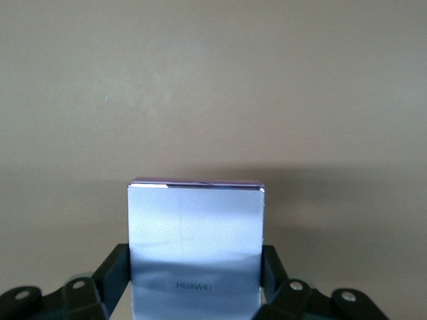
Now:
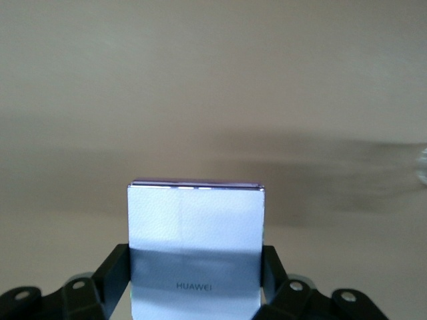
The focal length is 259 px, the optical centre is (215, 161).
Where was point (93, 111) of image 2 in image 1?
[315, 87]
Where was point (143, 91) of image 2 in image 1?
[399, 51]
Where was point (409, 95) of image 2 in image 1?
out of view
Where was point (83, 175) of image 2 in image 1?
[287, 197]
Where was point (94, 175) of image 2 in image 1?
[306, 197]
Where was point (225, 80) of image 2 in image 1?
out of view
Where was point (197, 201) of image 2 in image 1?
moved
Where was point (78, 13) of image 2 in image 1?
out of view
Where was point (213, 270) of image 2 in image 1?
moved
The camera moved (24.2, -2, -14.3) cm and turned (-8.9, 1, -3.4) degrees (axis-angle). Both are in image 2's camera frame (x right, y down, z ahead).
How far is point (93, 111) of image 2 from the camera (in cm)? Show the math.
Match in image 1: (315, 87)
Lens distortion: small
With the camera's turn undone = (315, 87) rotated by (8.9, -1, 3.4) degrees = (321, 48)
Shift in x = 321 - 93 = 228 px
Pixels from centre = 321 - 215 = 106 px
Depth = (focal length * move right - pixels from centre * move ahead) / shift = (259 * 24.2 - 106 * (-14.3)) / 228 = (6267.8 - (-1515.8)) / 228 = 7783.6 / 228 = 34.1 cm
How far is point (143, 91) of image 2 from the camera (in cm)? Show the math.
Match in image 1: (399, 51)
Lens distortion: small
With the camera's turn undone = (399, 51) rotated by (8.9, -1, 3.4) degrees = (414, 14)
Shift in x = 414 - 143 = 271 px
Pixels from centre = 414 - 215 = 199 px
Depth = (focal length * move right - pixels from centre * move ahead) / shift = (259 * 24.2 - 199 * (-14.3)) / 271 = (6267.8 - (-2845.7)) / 271 = 9113.5 / 271 = 33.6 cm
